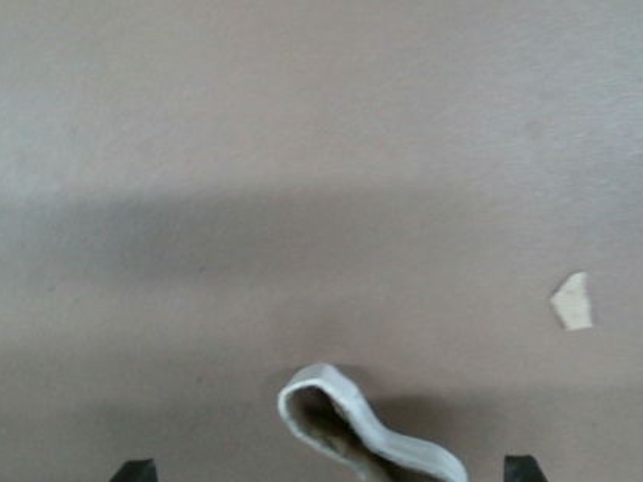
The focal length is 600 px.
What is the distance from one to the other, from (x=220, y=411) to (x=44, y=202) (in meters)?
0.094

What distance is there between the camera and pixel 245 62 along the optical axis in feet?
0.647

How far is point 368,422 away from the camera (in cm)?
20.1

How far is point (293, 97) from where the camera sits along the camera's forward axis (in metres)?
0.196

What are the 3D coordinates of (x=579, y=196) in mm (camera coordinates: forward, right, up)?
(186, 82, 14)

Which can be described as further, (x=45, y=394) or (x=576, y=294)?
(x=45, y=394)

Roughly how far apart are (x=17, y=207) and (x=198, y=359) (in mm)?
81

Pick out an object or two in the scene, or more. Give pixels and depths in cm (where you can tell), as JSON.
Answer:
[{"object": "tiny tan scrap", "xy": [575, 302], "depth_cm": 19.0}, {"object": "tan rubber band", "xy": [377, 451]}]

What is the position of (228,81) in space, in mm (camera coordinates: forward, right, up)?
(199, -30, 52)

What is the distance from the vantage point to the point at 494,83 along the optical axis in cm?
18.6

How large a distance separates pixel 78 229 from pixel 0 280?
0.035 metres

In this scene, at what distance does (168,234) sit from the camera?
0.683ft

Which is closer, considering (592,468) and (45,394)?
(592,468)

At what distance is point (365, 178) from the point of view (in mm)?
196

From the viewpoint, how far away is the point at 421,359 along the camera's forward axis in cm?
20.1

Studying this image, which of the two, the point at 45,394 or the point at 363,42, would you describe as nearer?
the point at 363,42

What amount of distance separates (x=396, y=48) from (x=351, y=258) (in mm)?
69

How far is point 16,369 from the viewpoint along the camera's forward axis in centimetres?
22.2
